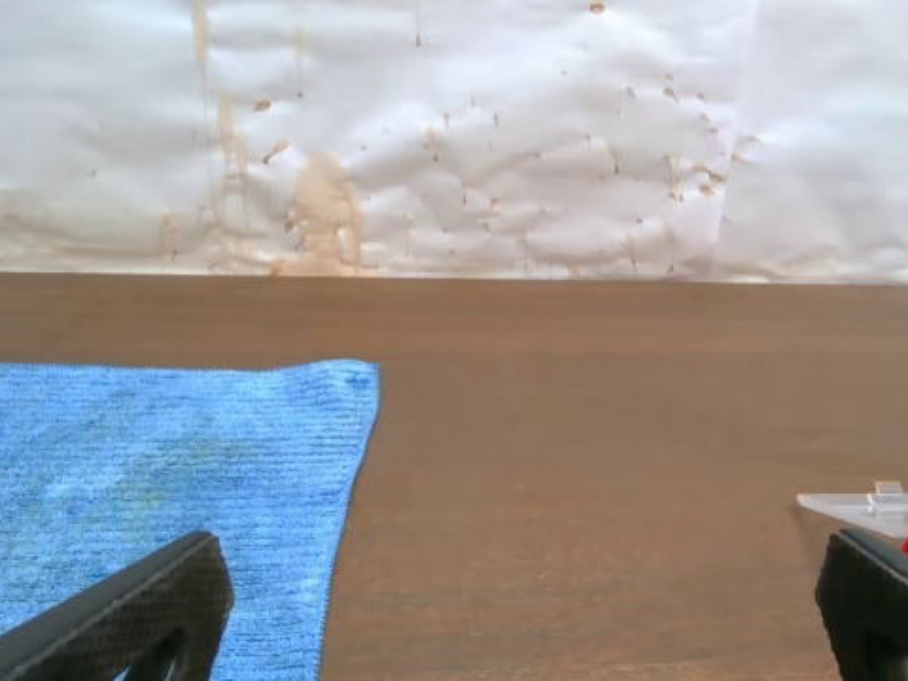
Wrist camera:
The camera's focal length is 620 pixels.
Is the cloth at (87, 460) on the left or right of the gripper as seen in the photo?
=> Left!
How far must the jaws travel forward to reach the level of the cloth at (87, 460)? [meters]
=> 0.199 meters more.
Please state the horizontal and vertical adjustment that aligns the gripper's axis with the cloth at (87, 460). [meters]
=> It's 0.259 meters to the left and 0.146 meters down.
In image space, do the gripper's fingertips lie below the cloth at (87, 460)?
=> Yes.
